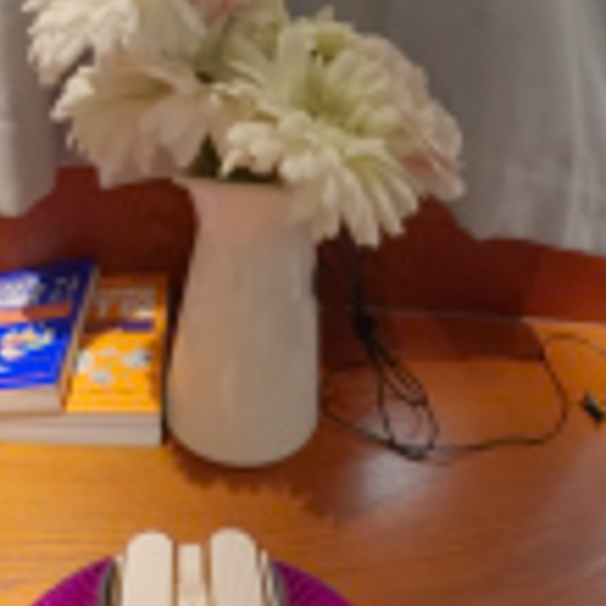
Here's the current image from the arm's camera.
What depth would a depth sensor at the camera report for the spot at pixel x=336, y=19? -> 16.1 in
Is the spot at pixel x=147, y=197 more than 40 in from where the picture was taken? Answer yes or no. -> no
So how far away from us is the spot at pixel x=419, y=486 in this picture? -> 14.6 in
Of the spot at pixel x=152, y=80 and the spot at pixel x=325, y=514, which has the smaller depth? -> the spot at pixel x=152, y=80
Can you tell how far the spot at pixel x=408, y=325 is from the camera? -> 22.9 in
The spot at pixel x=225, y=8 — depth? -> 7.5 in
